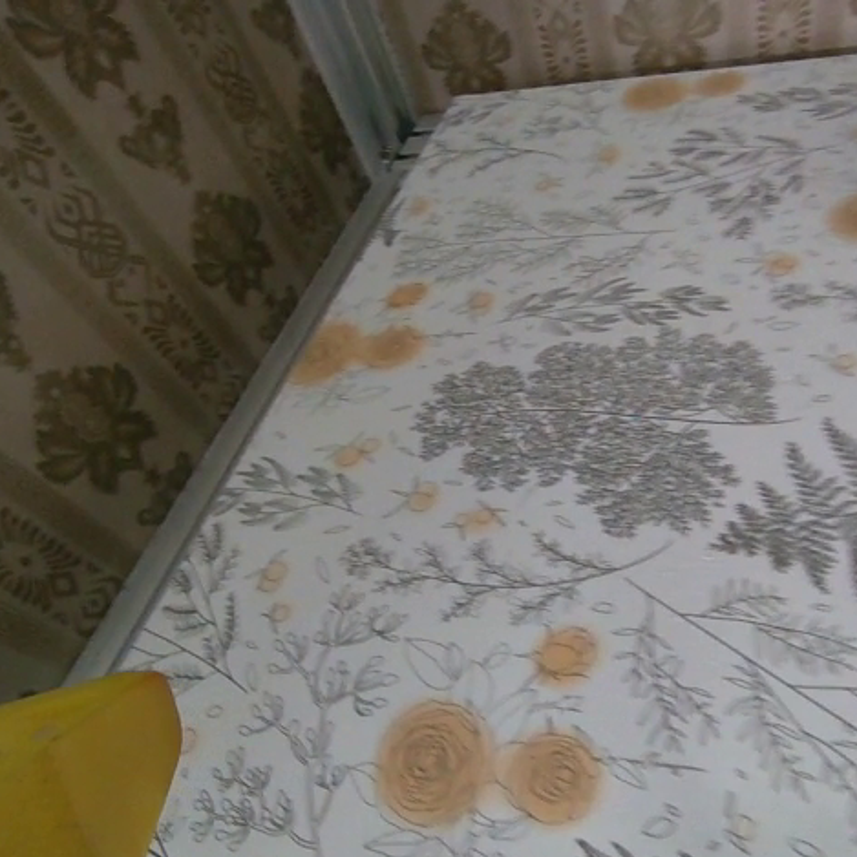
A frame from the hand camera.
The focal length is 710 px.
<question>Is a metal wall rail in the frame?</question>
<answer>Yes.</answer>
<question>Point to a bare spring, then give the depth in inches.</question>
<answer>No bare spring in view.</answer>
